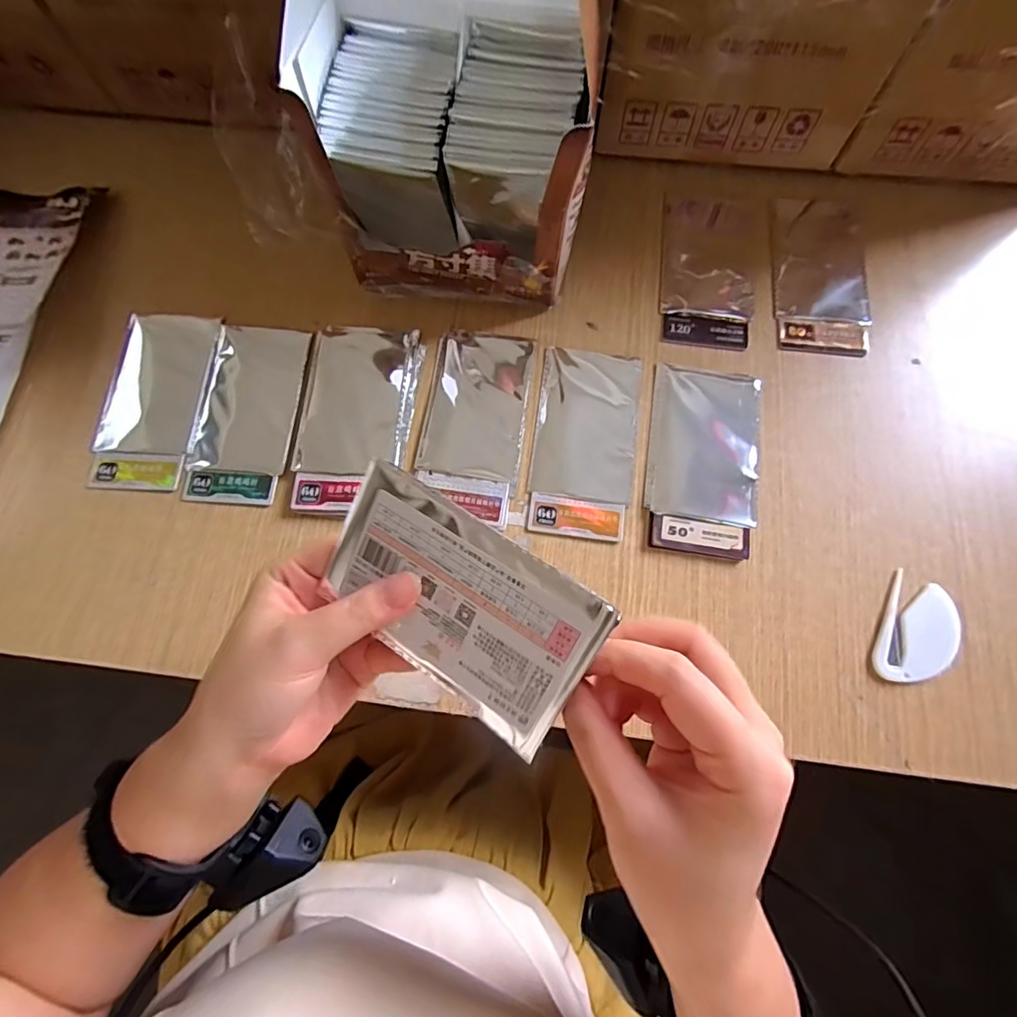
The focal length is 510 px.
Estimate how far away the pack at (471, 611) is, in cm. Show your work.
Opposite edges: (340, 536), (576, 687)
Actual size ≈ 11.5 cm
Size in pixels = √((576 − 340)² + (687 − 536)²) = 280 px
Distance = focal length × actual size / size in pixels = 510 × 11.5 / 280 = 20.9 cm
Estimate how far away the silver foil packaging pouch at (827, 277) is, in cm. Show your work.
Opposite edges: (819, 200), (823, 353)
Actual size ≈ 12.6 cm
Size in pixels = √((823 − 819)² + (353 − 200)²) = 153 px
Distance = focal length × actual size / size in pixels = 510 × 12.6 / 153 = 42.0 cm
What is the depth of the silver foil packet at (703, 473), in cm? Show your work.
Opposite edges: (714, 373), (697, 554)
Actual size ≈ 13.1 cm
Size in pixels = √((714 − 697)² + (554 − 373)²) = 182 px
Distance = focal length × actual size / size in pixels = 510 × 13.1 / 182 = 36.7 cm
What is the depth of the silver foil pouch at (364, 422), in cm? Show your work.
Opposite edges: (373, 328), (336, 516)
Actual size ≈ 14.1 cm
Size in pixels = √((373 − 336)² + (516 − 328)²) = 192 px
Distance = focal length × actual size / size in pixels = 510 × 14.1 / 192 = 37.5 cm
